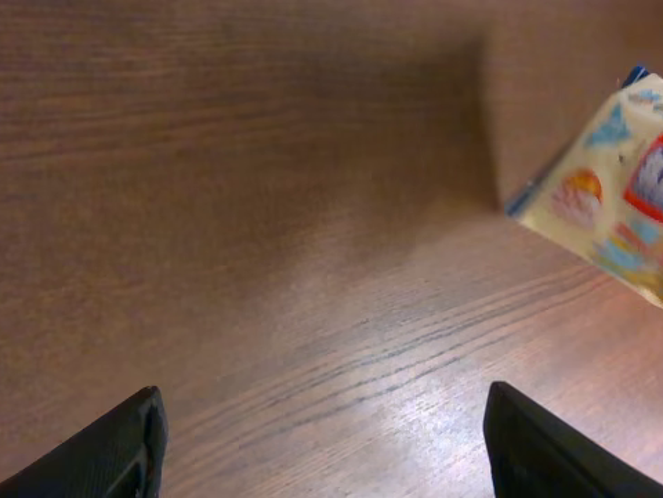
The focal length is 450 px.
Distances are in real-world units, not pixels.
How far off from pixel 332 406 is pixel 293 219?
0.112m

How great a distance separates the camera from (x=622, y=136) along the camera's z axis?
0.283 meters

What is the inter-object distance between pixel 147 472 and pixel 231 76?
8.21 inches

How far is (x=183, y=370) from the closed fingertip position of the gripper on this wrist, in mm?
149

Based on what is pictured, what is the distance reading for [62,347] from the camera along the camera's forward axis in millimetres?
197

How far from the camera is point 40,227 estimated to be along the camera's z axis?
0.638 feet

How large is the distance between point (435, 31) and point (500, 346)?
23.8cm

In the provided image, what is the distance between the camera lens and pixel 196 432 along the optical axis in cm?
22.4

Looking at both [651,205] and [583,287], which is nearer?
[651,205]

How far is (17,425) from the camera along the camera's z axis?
186mm

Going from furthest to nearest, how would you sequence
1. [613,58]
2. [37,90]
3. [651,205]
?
[613,58], [651,205], [37,90]

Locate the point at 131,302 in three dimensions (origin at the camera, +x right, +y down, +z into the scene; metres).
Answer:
(-0.095, 0.025, 0.212)

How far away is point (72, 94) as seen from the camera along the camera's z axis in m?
0.203

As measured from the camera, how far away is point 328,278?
0.267 meters

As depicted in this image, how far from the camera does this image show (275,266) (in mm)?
251

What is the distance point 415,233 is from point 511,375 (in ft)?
0.470

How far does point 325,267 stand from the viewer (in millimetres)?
267

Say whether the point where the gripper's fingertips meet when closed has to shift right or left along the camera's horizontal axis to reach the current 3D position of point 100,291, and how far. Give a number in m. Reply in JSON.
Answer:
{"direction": "left", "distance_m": 0.105}

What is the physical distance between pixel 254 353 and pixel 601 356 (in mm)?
338

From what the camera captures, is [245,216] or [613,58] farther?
[613,58]

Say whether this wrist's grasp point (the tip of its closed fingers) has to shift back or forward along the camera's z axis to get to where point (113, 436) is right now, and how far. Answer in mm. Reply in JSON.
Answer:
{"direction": "back", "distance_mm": 22}

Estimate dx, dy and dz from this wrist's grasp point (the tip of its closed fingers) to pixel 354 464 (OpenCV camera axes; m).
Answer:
(0.015, 0.096, 0.175)

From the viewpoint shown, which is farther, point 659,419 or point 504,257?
point 659,419

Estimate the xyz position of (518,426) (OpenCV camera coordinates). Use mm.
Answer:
(33, 32, 80)

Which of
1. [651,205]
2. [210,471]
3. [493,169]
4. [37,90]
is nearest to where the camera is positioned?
[37,90]

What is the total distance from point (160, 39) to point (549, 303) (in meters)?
0.342

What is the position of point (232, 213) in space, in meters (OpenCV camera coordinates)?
(-0.053, -0.019, 0.239)
